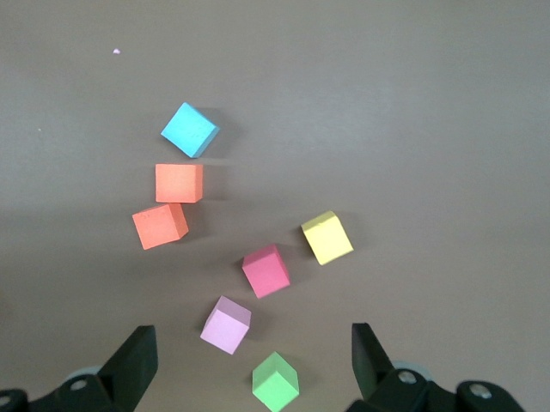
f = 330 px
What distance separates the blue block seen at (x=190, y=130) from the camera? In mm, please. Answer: 507mm
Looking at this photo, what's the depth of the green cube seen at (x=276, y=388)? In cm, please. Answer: 57.4cm
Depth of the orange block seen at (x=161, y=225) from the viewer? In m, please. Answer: 0.523m
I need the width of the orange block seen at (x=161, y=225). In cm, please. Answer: 7.6cm
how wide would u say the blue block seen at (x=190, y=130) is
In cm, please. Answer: 6.5cm
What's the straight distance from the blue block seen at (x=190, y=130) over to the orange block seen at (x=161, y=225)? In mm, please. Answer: 155mm
